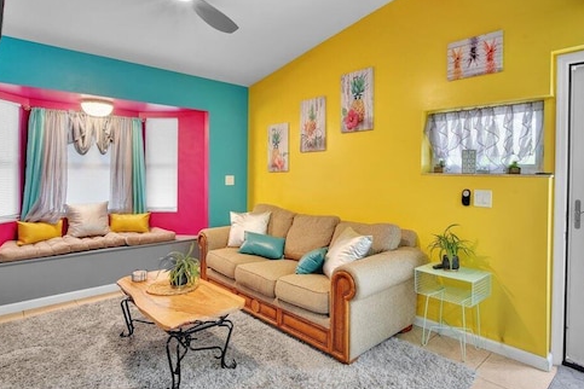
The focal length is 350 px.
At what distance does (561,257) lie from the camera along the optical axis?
2.41m

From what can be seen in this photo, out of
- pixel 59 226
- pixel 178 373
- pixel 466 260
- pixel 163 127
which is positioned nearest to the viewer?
pixel 178 373

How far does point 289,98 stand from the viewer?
14.4 feet

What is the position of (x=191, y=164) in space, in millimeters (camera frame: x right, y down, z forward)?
(-1397, -428, 5028)

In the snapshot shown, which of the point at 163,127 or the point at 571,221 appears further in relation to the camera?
the point at 163,127

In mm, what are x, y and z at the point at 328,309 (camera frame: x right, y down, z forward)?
(274, 845, 2637)

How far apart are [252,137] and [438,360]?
11.8 feet

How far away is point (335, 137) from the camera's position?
382 cm

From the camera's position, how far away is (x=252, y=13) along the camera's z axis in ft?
10.8

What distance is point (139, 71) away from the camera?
4072mm

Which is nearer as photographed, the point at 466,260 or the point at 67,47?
the point at 466,260

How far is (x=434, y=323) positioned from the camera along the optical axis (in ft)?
9.98

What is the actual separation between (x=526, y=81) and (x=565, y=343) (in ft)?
6.29

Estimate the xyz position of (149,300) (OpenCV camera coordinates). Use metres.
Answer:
(-0.98, 0.73, 2.55)

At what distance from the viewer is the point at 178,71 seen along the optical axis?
4.36 metres

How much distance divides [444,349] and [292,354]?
119cm

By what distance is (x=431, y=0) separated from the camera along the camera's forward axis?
9.60 ft

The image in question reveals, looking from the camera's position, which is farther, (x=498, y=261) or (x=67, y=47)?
(x=67, y=47)

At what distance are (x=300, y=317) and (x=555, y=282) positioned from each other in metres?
1.88

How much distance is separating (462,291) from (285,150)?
2580mm

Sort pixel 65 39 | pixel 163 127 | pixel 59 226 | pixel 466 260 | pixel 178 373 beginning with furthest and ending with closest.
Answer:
pixel 163 127 → pixel 59 226 → pixel 65 39 → pixel 466 260 → pixel 178 373

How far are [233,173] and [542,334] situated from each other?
3.83 metres

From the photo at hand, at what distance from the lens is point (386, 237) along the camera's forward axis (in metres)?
3.04
